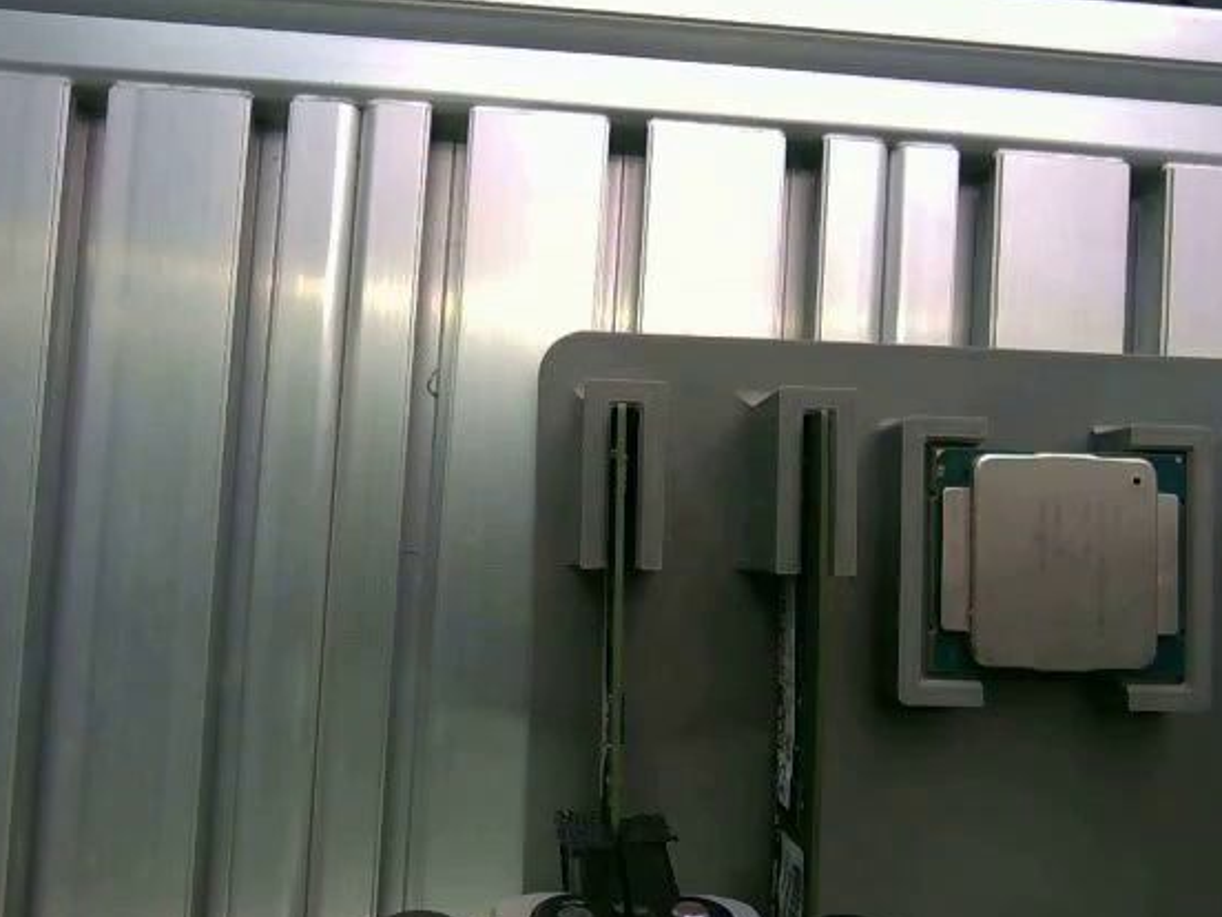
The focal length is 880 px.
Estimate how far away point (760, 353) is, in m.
0.186
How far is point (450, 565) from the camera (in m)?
0.187
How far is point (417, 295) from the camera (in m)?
0.191
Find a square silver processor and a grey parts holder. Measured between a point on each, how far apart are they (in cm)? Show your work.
Square silver processor: pixel (1063, 521), depth ≈ 17.0 cm
Grey parts holder: pixel (1063, 836), depth ≈ 18.1 cm
Gap in the image plane ≈ 6.7 cm
Depth gap = 18.1 - 17.0 = 1.1 cm
Distance = √(gap in the image plane² + depth gap²) = √(6.7² + 1.1²) = 6.8 cm
